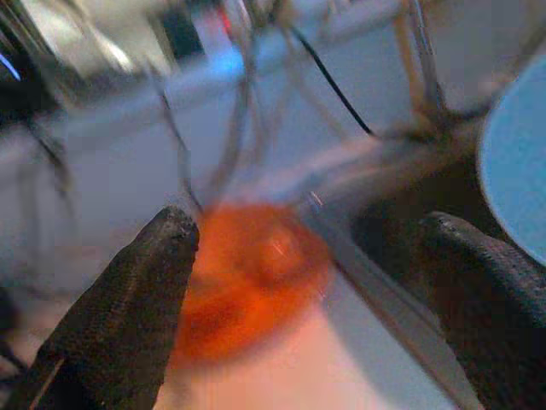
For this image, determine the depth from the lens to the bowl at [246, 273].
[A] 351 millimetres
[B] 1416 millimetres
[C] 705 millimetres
[A] 351 millimetres
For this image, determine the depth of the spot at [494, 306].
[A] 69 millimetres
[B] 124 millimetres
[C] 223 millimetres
[A] 69 millimetres
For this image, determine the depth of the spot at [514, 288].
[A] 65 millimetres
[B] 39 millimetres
[A] 65 millimetres
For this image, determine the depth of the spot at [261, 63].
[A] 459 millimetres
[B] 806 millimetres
[A] 459 millimetres
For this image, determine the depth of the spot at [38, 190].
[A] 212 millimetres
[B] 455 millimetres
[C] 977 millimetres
[B] 455 millimetres
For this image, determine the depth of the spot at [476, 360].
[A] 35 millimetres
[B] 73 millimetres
[B] 73 millimetres
